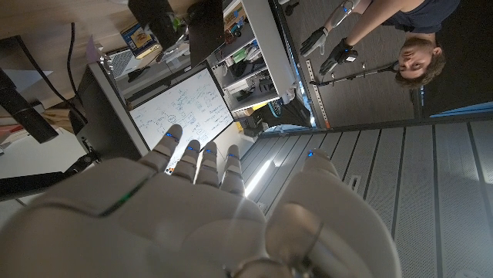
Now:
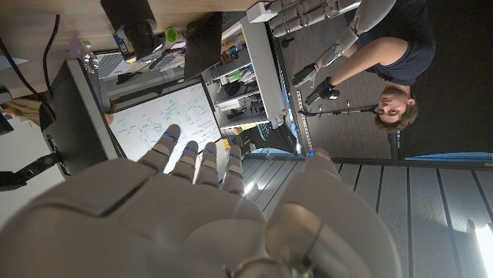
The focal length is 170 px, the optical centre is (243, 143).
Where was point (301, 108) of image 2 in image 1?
[312, 78]
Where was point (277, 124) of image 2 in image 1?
[289, 99]
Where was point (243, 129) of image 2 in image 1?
[254, 109]
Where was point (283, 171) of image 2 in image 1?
[299, 146]
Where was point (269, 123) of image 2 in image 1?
[280, 99]
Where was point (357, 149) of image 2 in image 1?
[376, 113]
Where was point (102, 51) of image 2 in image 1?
[112, 51]
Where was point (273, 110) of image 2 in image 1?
[282, 85]
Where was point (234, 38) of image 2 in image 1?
[235, 15]
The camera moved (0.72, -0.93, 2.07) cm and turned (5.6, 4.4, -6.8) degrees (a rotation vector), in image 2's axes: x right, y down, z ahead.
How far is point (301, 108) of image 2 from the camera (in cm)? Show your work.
Match in image 1: (312, 78)
Lens distortion: small, but non-square pixels can throw off triangulation
Estimated depth ~ 206.3 cm
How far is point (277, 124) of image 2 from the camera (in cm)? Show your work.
Match in image 1: (289, 99)
Lens distortion: small
With the camera's turn undone = (289, 99) rotated by (-5.6, -4.4, 6.8) degrees = (278, 122)
Shift in y = 122 - 124 = -2 px, too small to triangulate
Estimated depth ~ 206.9 cm
